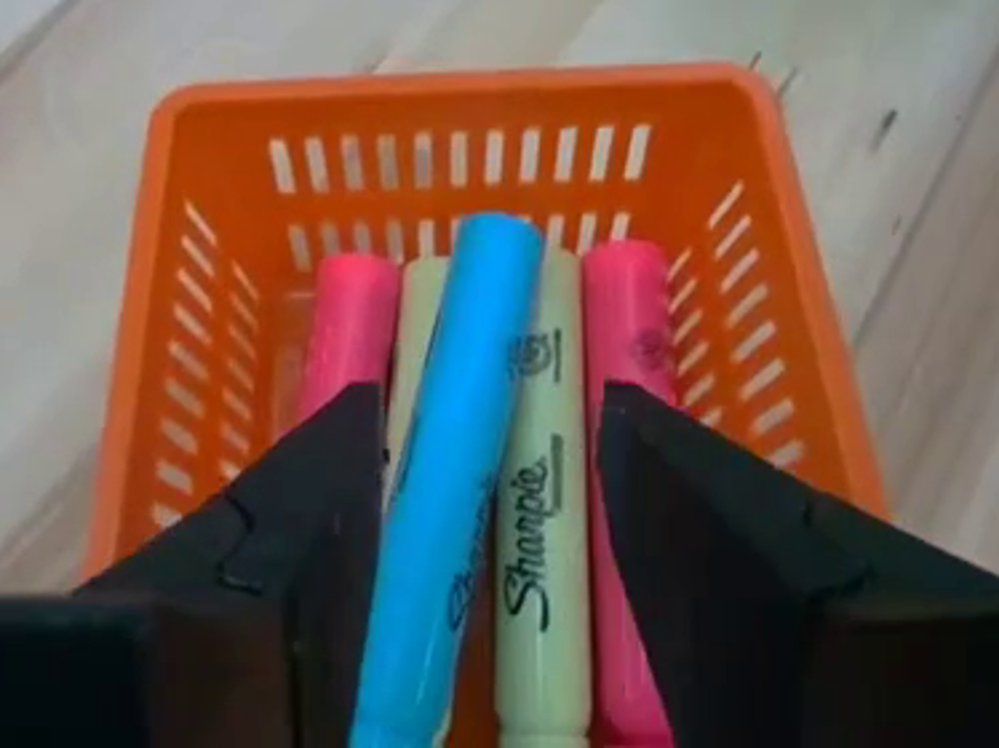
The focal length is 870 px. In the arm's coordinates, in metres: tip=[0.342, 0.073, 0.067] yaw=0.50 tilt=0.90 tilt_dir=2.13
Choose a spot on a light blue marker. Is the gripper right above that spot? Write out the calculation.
Light blue marker: at (447, 482)
Spot straight below the gripper: (494, 524)
Offset right in the image ≈ -0.008 m
Offset up in the image ≈ 0.007 m
Image right, in the arm's axes = (cos(yaw), sin(yaw)) = (cos(0.50), sin(0.50)) = (0.878, 0.479)
Image up, in the arm's axes = (-sin(yaw), cos(yaw)) = (-0.479, 0.878)
Move = offset right * image right + offset up * image up = -0.008 * (0.878, 0.479) + 0.007 * (-0.479, 0.878) = (-0.010, 0.002) m
New position = tip + move = (0.342, 0.073) + (-0.010, 0.002) = (0.332, 0.075) m
Distance to move = sqrt((-0.010)^2 + 0.002^2) = 0.010 m
Lined up (within 0.02 m)? 0.010 < 0.02, so yes
